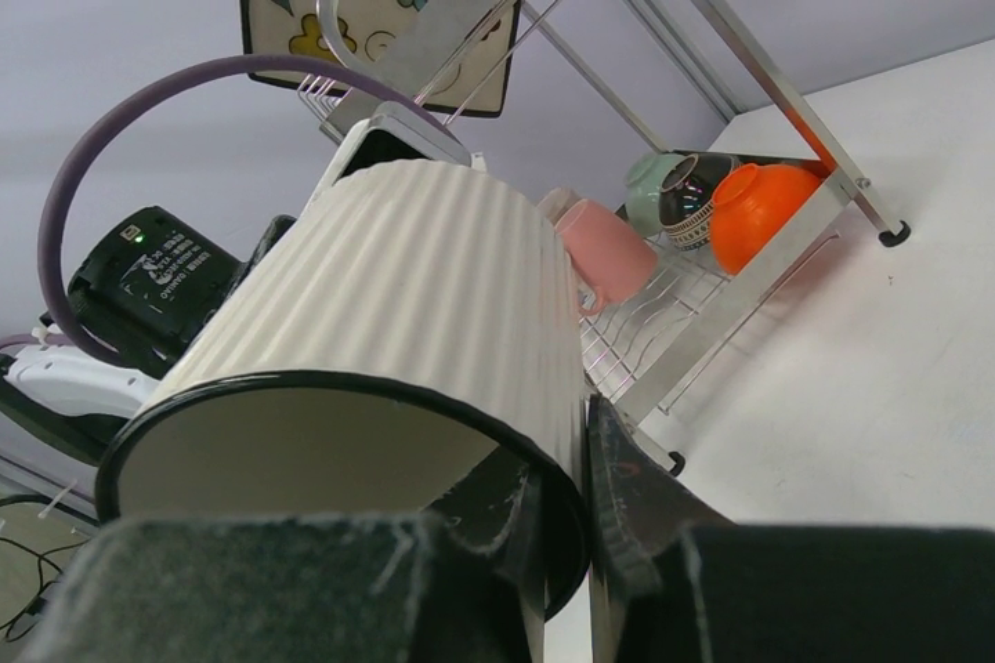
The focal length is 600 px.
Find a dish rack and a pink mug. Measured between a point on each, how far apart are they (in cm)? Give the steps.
Dish rack: at (675, 307), depth ≈ 67.5 cm
Pink mug: at (612, 256), depth ≈ 64.7 cm
Gap in the image plane ≈ 9.0 cm
Depth gap = 67.5 − 64.7 = 2.8 cm
Distance = √(gap in the image plane² + depth gap²) = √(9.0² + 2.8²) = 9.4 cm
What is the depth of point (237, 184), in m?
0.761
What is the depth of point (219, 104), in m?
0.739
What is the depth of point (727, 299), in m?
0.475
